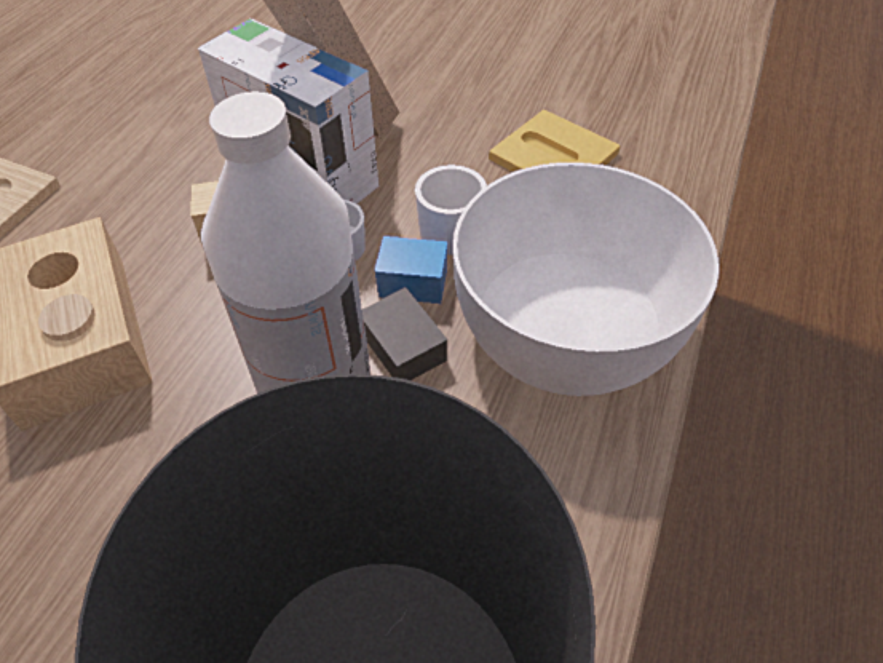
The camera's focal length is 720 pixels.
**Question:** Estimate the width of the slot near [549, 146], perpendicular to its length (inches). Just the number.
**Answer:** 0.6

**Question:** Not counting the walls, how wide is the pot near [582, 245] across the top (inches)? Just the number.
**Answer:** 5.5

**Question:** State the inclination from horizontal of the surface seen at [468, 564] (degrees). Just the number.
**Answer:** 89

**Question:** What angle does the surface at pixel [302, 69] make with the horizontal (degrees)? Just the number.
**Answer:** 0

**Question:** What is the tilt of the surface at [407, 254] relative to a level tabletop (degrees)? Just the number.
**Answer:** 0

